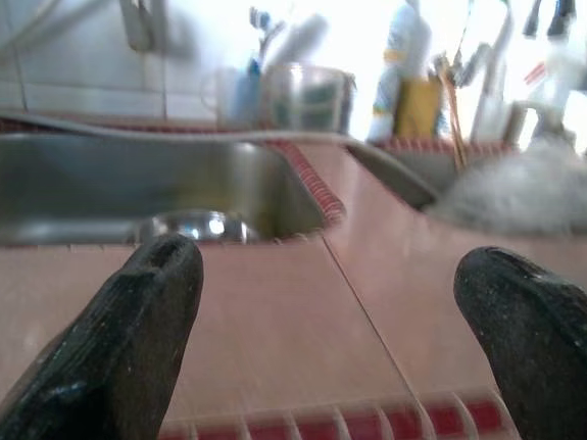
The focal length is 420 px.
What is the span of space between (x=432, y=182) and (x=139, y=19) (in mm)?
495

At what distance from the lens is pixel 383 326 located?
234 millimetres

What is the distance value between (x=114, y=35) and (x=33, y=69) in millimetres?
121

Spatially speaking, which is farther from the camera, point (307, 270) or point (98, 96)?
point (98, 96)

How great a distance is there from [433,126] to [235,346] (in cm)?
62.0

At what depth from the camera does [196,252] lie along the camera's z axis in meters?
0.101

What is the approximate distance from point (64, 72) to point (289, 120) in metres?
0.324

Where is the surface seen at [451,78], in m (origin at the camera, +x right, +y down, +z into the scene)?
(0.253, -0.227, 0.656)

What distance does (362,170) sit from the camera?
499 millimetres

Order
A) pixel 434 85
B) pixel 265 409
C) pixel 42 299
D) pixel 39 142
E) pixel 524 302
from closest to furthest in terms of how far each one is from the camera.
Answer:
pixel 524 302 < pixel 265 409 < pixel 42 299 < pixel 39 142 < pixel 434 85

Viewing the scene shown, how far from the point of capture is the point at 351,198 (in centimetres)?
41.2

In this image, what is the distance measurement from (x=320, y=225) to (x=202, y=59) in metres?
0.364

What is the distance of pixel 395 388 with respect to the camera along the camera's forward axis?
7.58 inches

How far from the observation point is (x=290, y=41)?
63.5 centimetres

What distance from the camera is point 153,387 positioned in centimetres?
7.4

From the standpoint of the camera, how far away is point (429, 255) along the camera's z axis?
1.034 feet

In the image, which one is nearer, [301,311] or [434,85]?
[301,311]

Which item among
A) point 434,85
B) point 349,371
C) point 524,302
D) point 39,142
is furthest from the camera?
point 434,85

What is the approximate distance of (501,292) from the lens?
0.278 ft

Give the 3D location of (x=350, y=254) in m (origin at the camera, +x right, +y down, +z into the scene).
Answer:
(0.042, 0.026, 0.306)

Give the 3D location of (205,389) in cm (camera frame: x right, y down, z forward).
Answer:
(-3.9, 7.5, 18.1)

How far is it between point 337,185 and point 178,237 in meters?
0.354
